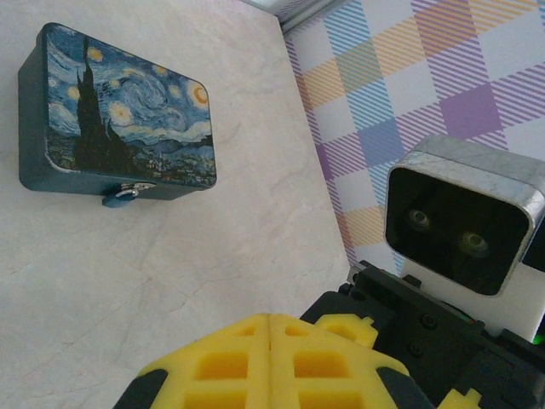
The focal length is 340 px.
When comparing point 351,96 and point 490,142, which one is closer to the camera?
point 490,142

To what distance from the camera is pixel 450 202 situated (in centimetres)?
9.9

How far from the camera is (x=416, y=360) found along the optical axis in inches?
5.22

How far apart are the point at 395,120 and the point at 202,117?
0.48m

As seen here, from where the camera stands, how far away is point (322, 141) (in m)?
0.82

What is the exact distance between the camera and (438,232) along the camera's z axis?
4.28 inches

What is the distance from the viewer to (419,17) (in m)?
0.65

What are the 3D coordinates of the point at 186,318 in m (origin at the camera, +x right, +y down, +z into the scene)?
(-0.097, 0.135, 0.399)

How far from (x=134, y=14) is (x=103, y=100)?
0.21 metres

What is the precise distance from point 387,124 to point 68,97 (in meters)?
0.63

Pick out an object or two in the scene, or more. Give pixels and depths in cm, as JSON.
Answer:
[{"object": "padlock", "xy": [120, 195], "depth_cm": 33.3}, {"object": "tin", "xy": [119, 111], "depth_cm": 30.3}, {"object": "table", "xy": [170, 281], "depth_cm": 39.2}, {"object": "plaid wall", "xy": [409, 77], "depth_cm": 68.0}]

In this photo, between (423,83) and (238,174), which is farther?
(423,83)

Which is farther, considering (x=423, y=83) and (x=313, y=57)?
(x=313, y=57)

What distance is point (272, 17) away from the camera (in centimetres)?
72.4

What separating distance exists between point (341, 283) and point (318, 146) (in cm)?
33.2

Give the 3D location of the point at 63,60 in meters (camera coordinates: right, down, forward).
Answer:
(-0.168, -0.119, 0.272)

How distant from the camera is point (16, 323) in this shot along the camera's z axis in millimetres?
272

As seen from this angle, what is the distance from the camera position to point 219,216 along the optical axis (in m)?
0.47
